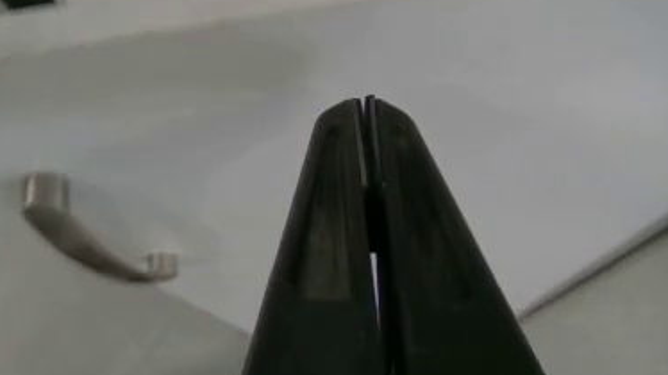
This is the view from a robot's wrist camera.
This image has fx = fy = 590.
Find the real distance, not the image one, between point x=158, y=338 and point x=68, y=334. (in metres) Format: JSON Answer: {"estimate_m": 0.162}
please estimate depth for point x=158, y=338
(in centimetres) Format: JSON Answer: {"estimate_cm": 98.2}
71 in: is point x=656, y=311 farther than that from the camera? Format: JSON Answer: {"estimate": false}
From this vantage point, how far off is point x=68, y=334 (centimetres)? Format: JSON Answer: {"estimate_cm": 100.2}
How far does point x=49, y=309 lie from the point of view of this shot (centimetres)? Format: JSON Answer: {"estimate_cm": 102.0}
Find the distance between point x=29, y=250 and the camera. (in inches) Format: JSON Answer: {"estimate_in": 41.1}
